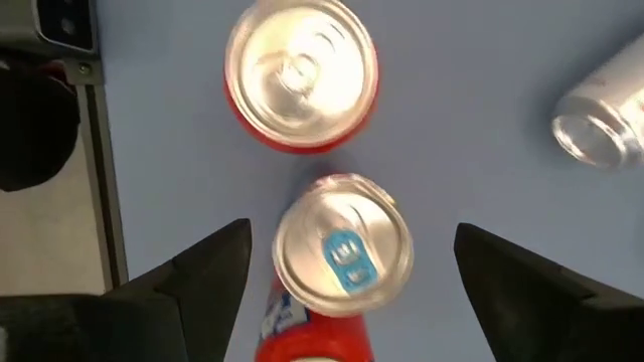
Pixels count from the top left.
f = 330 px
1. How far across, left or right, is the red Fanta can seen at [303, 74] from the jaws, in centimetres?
Left by 1.9 centimetres.
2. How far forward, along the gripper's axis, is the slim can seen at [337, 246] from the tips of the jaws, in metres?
0.018 metres.
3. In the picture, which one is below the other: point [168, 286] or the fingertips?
Point [168, 286].
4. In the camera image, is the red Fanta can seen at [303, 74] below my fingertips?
No.
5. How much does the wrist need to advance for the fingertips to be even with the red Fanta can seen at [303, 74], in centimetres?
3.8 centimetres.
